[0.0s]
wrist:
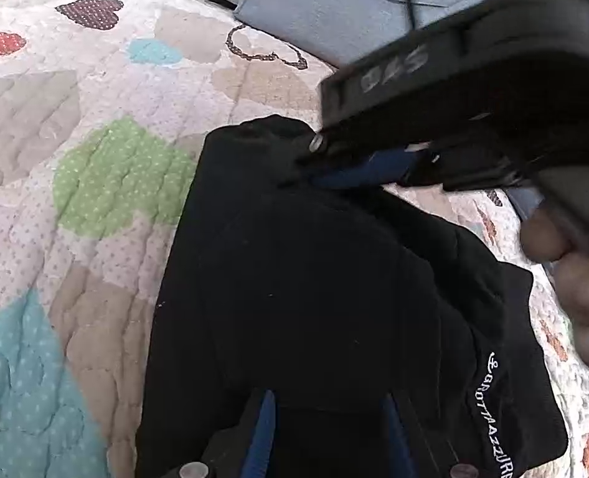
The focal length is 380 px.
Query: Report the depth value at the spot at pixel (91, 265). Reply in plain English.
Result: The camera is separated from the spot at pixel (91, 265) by 14.2 centimetres.
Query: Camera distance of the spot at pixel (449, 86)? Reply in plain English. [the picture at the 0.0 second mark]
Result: The spot at pixel (449, 86) appears at a camera distance of 7.6 centimetres.
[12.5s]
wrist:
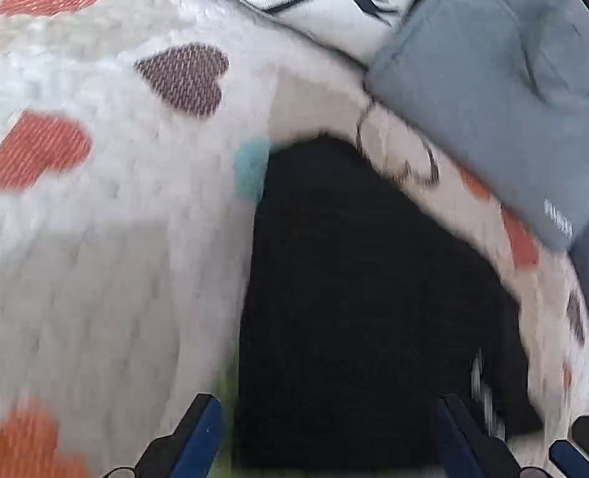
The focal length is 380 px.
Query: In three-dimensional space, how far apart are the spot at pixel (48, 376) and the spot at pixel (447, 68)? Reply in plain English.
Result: The distance of the spot at pixel (48, 376) from the spot at pixel (447, 68) is about 41.1 centimetres.
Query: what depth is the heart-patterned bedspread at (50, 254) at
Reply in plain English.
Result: Seen from the camera, the heart-patterned bedspread at (50, 254) lies at a depth of 16.4 centimetres.
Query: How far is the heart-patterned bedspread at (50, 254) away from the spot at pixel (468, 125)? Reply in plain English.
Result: Straight-line distance, the heart-patterned bedspread at (50, 254) to the spot at pixel (468, 125): 39.6 centimetres.
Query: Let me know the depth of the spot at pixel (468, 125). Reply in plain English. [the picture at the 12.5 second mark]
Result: The camera depth at the spot at pixel (468, 125) is 37.5 centimetres.
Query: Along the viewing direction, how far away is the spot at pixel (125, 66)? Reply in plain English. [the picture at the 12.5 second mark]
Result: The spot at pixel (125, 66) has a depth from the camera of 24.0 centimetres.
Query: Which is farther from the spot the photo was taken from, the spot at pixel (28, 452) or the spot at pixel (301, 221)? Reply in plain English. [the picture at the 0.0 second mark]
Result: Of the spot at pixel (28, 452) and the spot at pixel (301, 221), the camera is farther from the spot at pixel (301, 221).
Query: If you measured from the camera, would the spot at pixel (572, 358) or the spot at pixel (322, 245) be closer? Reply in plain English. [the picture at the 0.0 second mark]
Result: Comparing the spot at pixel (572, 358) and the spot at pixel (322, 245), the smaller distance from the camera belongs to the spot at pixel (322, 245).
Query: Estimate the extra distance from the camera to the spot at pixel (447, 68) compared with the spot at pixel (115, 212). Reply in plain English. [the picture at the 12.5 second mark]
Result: The spot at pixel (447, 68) is more remote from the camera than the spot at pixel (115, 212) by 15.2 centimetres.
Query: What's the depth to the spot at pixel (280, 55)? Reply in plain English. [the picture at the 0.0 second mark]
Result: The distance from the camera to the spot at pixel (280, 55) is 40.1 centimetres.
